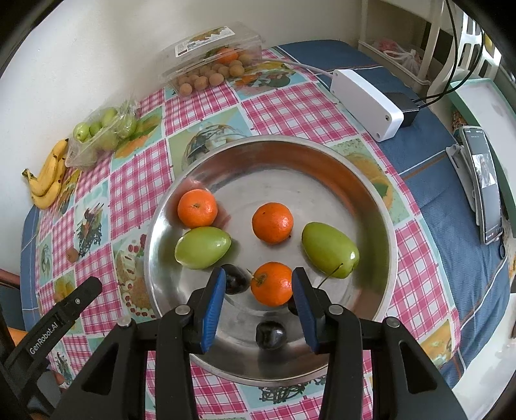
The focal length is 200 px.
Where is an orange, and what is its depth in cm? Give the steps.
Location: (272, 284)
Opposite edges: (270, 261), (272, 307)
Size in pixels = sqrt((272 - 270)^2 + (307 - 261)^2) = 46 px
Real size: about 3.6 cm
Distance from the camera = focal length * real size / size in pixels = 200 * 3.6 / 46 = 15.7 cm
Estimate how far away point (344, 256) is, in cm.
14.1
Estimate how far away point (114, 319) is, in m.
0.190
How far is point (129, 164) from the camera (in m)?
0.259
